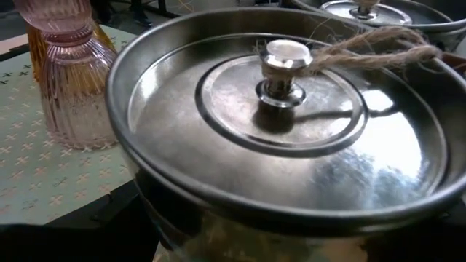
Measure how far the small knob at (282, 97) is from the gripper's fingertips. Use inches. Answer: The small knob at (282, 97) is 1.5 in away.
